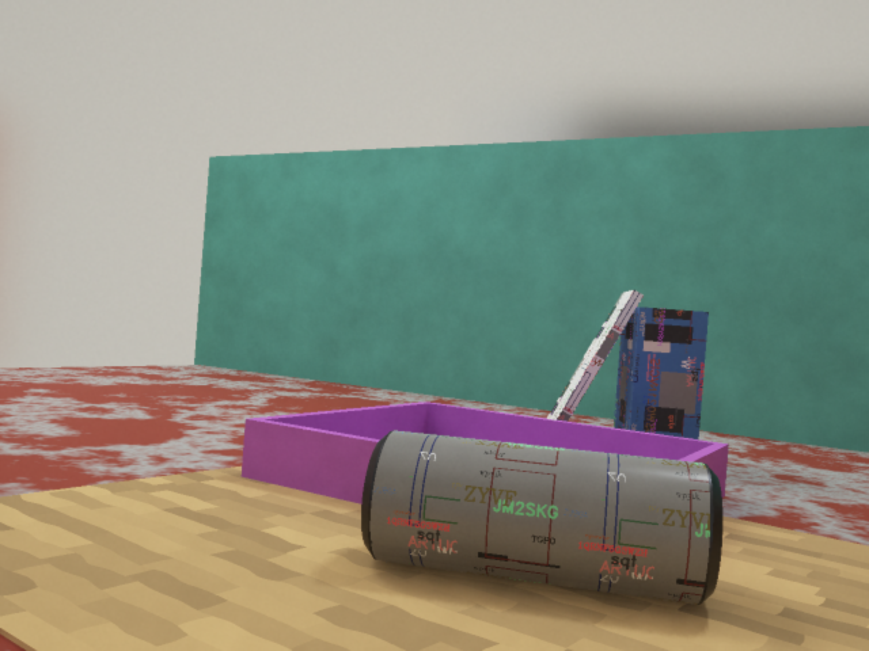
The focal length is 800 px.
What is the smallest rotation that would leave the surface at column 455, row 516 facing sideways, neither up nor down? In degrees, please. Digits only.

3

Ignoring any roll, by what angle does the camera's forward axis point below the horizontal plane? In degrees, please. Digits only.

0

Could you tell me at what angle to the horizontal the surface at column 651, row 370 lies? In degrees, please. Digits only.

90

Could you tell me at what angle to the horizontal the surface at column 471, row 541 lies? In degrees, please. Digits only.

72

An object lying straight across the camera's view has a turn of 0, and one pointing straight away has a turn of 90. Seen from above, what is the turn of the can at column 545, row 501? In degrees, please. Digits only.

11

